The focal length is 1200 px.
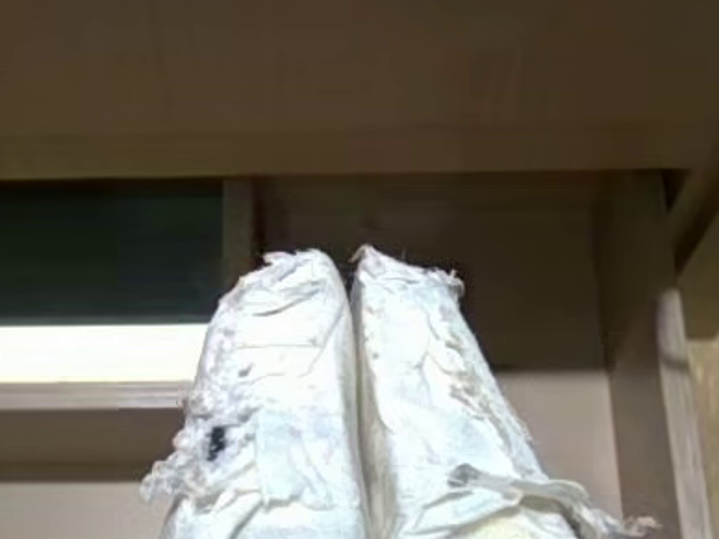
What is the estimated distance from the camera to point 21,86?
0.611 metres

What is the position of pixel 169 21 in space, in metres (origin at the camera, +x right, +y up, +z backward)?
(-0.092, 0.117, -0.568)

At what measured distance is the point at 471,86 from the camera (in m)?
0.632

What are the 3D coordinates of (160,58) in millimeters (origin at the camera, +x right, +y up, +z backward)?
(-101, 105, -595)

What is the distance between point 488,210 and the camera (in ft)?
2.968

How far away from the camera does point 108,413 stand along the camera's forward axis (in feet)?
2.318

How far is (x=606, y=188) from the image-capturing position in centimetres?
86.1

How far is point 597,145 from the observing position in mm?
699

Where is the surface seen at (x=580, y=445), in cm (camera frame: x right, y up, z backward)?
(14.9, -12.2, -82.7)

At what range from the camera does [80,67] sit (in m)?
0.597

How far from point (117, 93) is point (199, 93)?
43mm

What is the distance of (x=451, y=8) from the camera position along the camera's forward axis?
0.574m

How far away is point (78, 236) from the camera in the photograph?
0.923m
